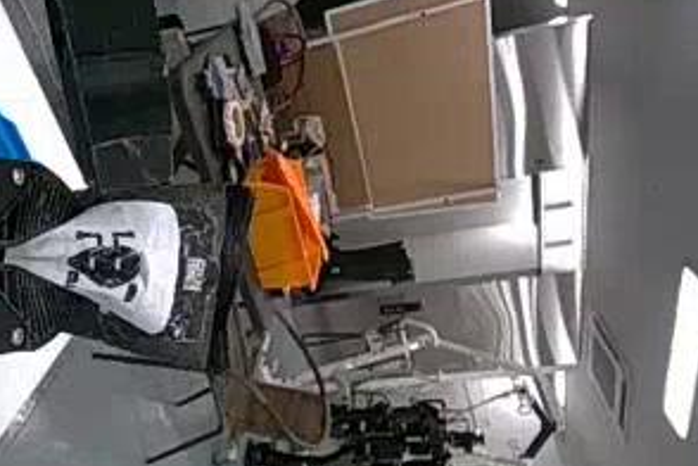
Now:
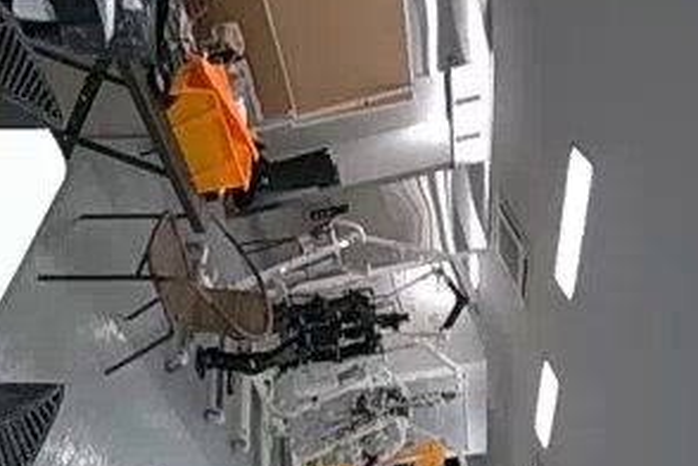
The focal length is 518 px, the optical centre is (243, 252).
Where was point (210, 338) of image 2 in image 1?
[261, 437]
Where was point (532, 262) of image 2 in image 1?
[633, 387]
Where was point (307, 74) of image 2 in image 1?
[386, 170]
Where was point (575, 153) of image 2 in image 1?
[688, 275]
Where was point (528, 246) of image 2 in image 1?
[627, 368]
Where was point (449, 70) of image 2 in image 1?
[538, 174]
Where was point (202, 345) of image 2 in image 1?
[254, 440]
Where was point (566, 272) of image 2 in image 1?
[677, 407]
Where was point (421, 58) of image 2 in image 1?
[507, 160]
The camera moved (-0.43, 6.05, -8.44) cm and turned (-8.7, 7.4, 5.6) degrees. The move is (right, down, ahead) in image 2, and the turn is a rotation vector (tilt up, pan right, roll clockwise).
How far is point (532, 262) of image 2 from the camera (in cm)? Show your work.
In image 1: (633, 387)
Lens distortion: small
Corrected for the turn = (633, 387) rotated by (8.7, -7.4, -5.6) degrees = (537, 267)
Parallax in x = 537 − 532 = 5 px, too small to triangulate
Estimated depth ≈ 460.1 cm
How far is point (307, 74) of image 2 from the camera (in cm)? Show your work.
In image 1: (386, 170)
Lens distortion: small
Corrected for the turn = (386, 170) rotated by (8.7, -7.4, -5.6) degrees = (308, 79)
Parallax in y = 79 − 74 = 5 px, too small to triangulate
Estimated depth ≈ 347.7 cm
